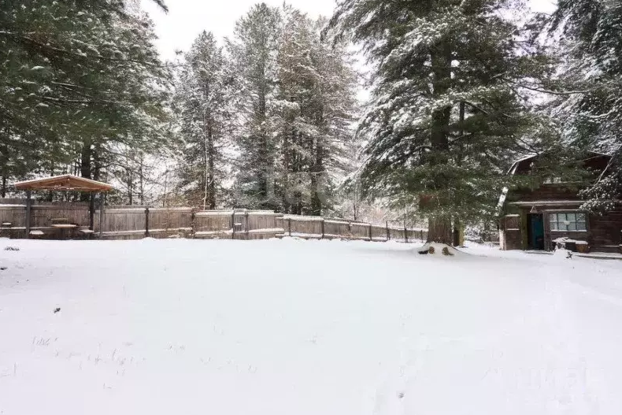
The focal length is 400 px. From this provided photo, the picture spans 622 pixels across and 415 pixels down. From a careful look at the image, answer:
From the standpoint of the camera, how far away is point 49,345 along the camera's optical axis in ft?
11.5

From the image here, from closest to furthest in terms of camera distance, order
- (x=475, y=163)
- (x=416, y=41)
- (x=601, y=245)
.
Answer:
(x=416, y=41), (x=475, y=163), (x=601, y=245)

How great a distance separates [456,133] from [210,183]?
15.2 metres

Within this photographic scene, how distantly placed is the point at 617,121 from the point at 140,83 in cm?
1605

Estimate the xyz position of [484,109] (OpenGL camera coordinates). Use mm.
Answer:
(4934, 2821, -11437)

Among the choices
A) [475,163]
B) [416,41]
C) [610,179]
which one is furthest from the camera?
[610,179]

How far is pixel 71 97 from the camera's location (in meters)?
5.69

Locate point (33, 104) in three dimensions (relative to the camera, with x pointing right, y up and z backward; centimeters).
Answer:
(-364, 135, -505)

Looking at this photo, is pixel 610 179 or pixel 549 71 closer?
pixel 549 71

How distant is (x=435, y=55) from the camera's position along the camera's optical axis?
1168 centimetres

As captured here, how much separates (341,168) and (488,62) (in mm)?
13293

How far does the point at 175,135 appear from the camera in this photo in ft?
62.8

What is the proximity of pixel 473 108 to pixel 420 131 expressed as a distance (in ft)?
6.76

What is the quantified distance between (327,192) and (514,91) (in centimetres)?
1295

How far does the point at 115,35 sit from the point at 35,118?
6.44ft

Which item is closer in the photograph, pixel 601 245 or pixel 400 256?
pixel 400 256

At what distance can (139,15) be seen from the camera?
19.2m

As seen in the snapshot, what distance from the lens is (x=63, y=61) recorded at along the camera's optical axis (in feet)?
17.9

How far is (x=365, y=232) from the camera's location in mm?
25046

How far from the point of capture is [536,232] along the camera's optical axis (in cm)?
2476

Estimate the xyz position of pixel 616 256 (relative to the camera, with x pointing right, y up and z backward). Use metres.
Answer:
(12.92, -2.03, -17.49)

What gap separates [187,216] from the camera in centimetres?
1651
